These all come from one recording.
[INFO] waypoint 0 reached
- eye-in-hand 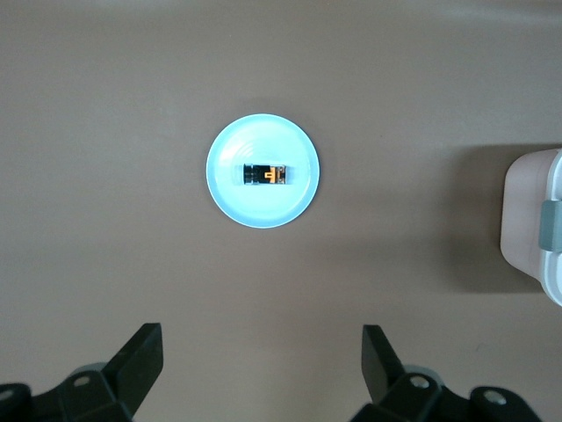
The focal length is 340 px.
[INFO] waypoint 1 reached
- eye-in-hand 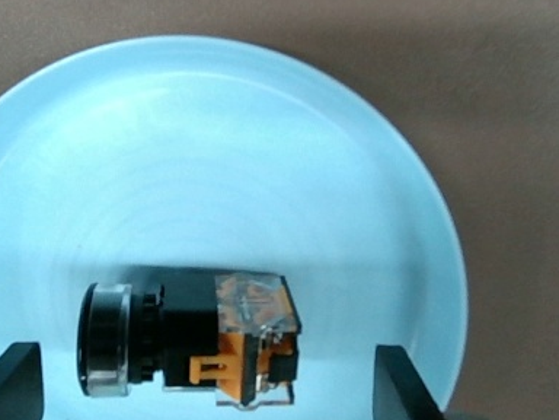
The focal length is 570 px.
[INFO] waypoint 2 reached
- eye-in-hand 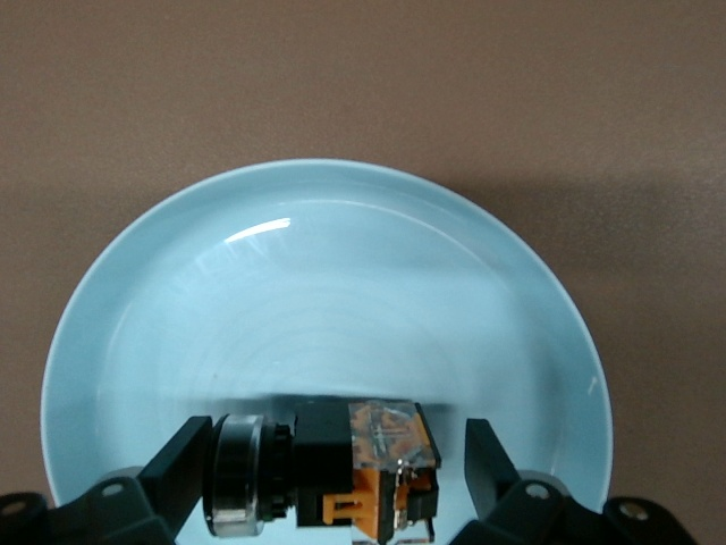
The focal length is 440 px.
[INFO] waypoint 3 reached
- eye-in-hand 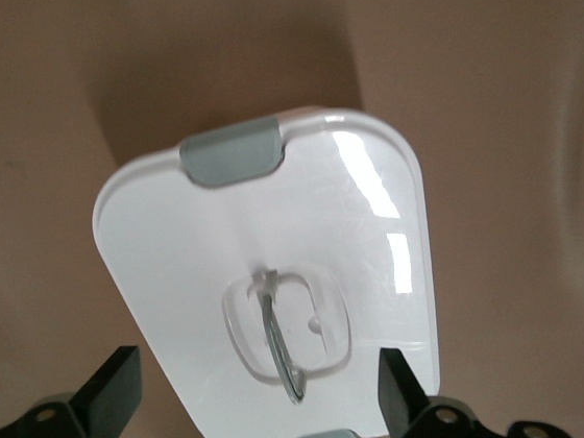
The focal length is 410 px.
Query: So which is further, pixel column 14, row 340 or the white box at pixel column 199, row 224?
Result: pixel column 14, row 340
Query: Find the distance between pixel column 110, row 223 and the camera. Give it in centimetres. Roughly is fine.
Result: 28 centimeters
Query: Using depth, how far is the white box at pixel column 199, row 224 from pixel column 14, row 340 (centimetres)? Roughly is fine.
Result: 41 centimeters
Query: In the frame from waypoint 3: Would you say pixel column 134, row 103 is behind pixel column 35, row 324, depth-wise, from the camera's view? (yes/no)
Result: no
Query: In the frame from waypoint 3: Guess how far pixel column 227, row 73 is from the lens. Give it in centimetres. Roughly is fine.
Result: 38 centimeters
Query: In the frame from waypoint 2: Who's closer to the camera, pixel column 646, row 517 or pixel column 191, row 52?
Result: pixel column 646, row 517
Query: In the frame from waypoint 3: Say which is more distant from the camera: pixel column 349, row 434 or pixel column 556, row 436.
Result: pixel column 349, row 434
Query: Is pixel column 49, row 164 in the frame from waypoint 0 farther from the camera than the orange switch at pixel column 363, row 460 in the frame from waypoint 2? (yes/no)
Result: yes
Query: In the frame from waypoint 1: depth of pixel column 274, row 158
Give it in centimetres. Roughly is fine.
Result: 19 centimeters
